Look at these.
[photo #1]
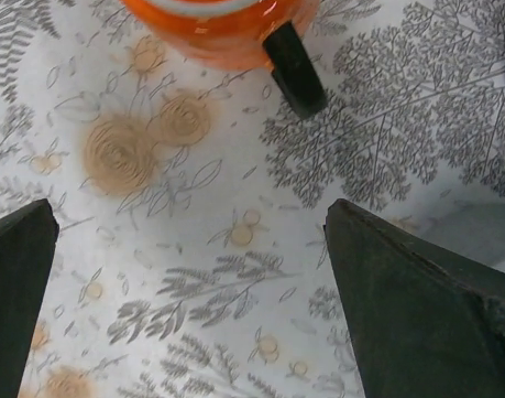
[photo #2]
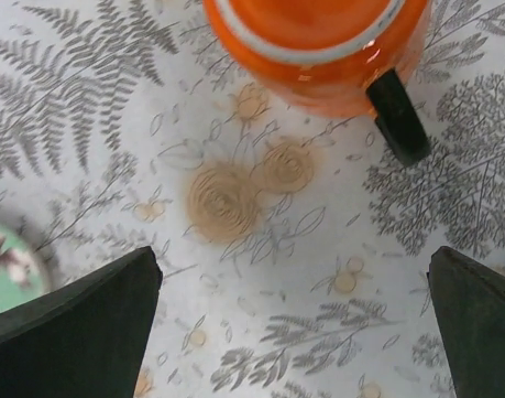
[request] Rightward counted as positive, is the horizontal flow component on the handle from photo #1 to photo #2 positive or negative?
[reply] positive
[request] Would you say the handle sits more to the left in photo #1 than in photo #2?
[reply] yes
